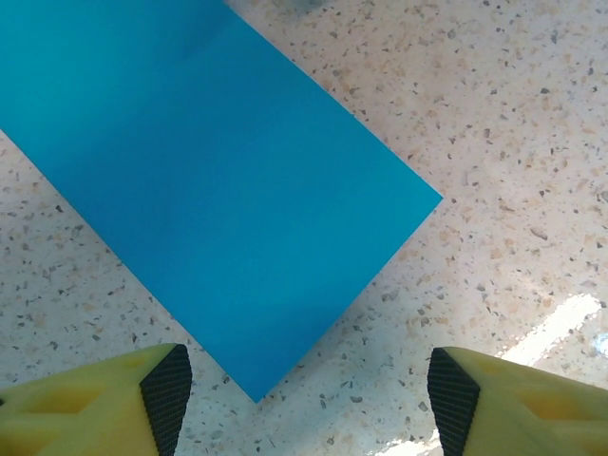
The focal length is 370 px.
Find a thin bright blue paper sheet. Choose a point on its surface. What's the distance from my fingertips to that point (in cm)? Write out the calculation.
Where the fingertips would meet: pixel (309, 363), depth ≈ 9.3 cm
Thin bright blue paper sheet: pixel (241, 194), depth ≈ 14.1 cm
Forward = object depth - fingertip depth = 14.1 - 9.3 = 4.8 cm
Right of the fingertips ≈ -2.5 cm
Down from the fingertips ≈ -4.7 cm
Distance = sqrt(forward^2 + right^2 + down^2) = sqrt(4.8^2 + (-2.5)^2 + (-4.7)^2) = 7.2 cm
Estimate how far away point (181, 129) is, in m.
0.145
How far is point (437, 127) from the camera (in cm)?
13.7
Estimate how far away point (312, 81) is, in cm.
14.3
